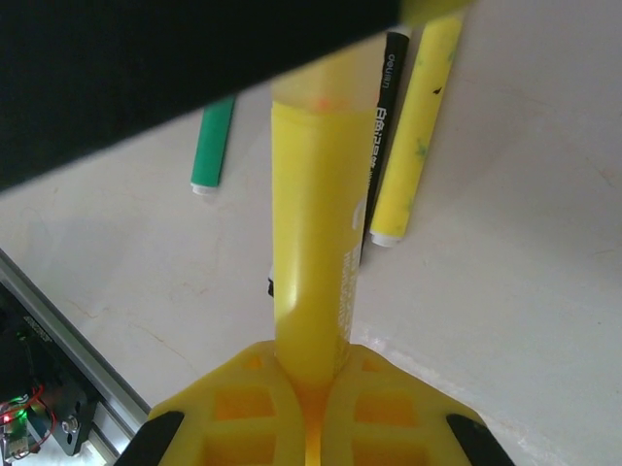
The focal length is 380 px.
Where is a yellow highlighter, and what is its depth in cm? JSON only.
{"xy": [441, 33], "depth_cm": 15.3}
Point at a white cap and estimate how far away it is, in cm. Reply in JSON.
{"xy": [383, 240], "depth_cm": 17.0}
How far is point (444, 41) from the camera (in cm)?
15.4
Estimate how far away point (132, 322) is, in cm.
28.6
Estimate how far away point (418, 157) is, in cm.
16.3
